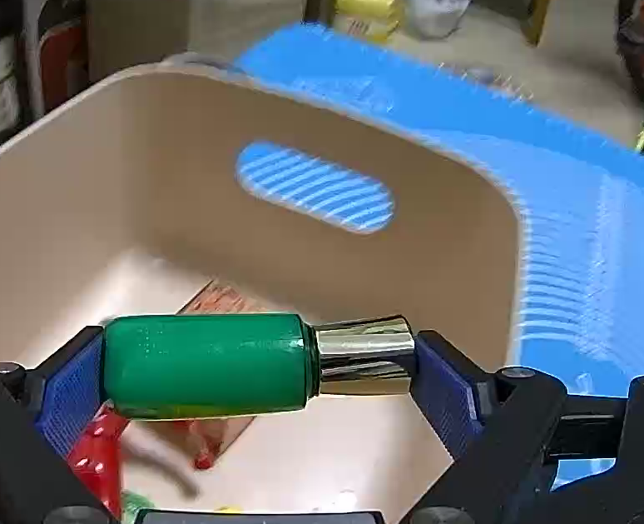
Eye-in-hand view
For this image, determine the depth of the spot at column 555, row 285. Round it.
40 centimetres.
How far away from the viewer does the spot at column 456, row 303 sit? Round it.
29 centimetres.
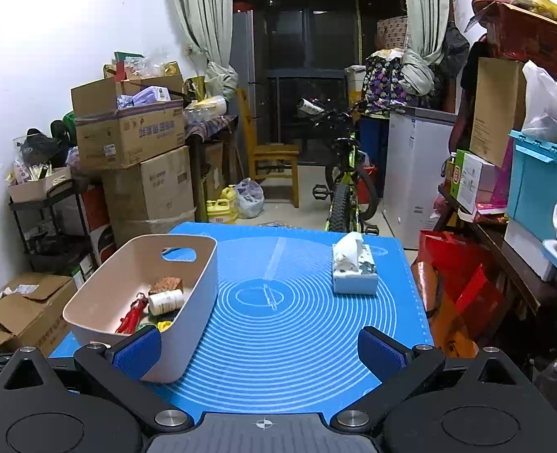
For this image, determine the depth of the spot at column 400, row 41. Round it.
209 centimetres.
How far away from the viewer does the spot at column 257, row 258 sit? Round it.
77 centimetres.
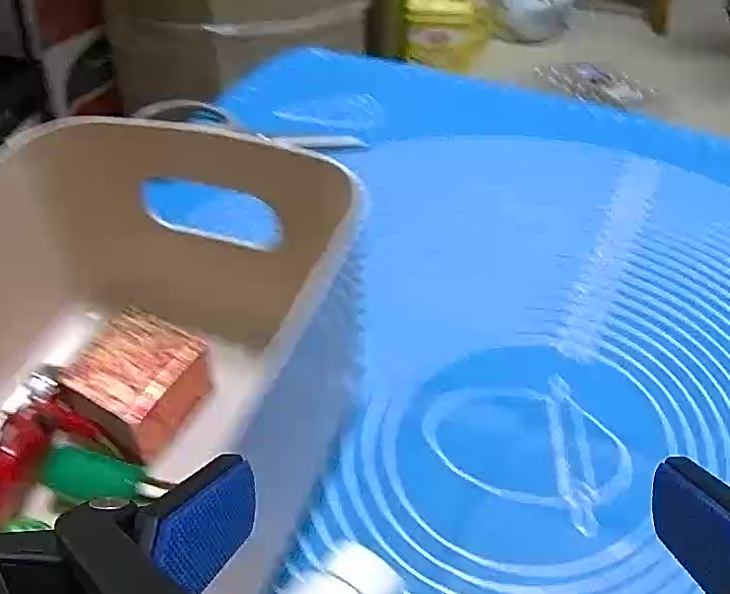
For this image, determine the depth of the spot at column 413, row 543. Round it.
31 centimetres.
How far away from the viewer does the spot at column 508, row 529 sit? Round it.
31 centimetres.
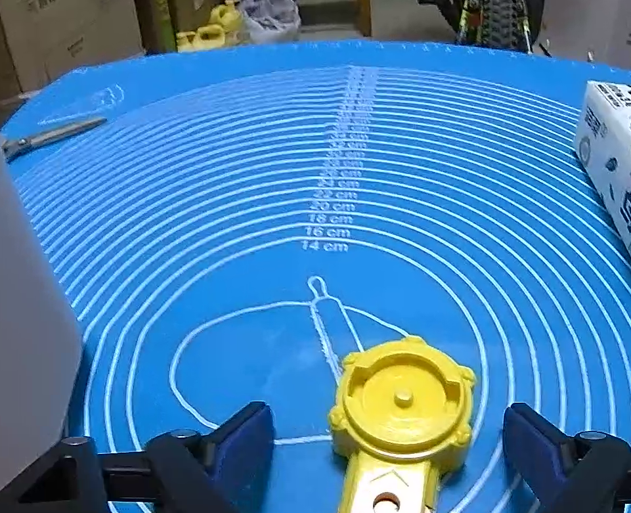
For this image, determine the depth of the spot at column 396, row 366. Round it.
15 centimetres.
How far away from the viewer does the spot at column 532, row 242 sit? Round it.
22 centimetres.
